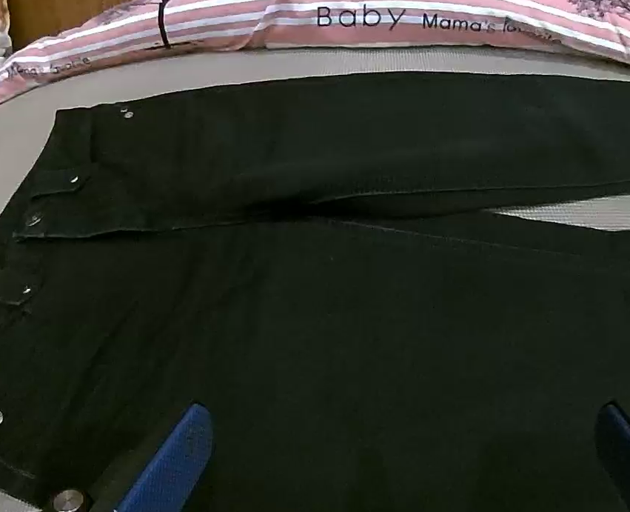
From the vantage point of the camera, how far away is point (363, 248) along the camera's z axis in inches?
11.22

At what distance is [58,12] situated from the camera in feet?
2.137

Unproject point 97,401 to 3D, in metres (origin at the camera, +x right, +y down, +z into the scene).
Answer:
(-0.129, 0.081, 0.234)

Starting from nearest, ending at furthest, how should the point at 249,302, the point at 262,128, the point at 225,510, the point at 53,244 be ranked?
the point at 225,510, the point at 249,302, the point at 53,244, the point at 262,128

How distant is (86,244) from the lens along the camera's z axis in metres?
0.311

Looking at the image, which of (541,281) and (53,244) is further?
(53,244)

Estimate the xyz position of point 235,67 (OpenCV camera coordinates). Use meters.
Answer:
(-0.096, -0.210, 0.480)

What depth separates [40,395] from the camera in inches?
9.30

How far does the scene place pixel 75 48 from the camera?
51.2 centimetres

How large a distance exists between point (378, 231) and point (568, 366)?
0.474 ft

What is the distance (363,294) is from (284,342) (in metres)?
0.054

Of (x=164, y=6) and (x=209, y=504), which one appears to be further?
(x=164, y=6)

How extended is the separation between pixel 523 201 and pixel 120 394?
0.295 metres

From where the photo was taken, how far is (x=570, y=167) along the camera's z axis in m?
0.322

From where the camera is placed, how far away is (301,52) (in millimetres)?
488

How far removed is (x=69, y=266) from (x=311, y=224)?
0.591 feet

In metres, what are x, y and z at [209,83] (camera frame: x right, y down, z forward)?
(-0.120, -0.184, 0.464)

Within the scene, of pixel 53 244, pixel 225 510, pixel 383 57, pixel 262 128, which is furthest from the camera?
pixel 383 57

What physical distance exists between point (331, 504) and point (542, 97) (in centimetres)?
40.2

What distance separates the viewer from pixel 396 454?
0.204 meters

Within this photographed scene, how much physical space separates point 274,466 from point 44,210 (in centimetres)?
28.4

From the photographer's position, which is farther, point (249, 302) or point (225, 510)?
point (249, 302)

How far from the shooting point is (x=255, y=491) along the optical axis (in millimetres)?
200
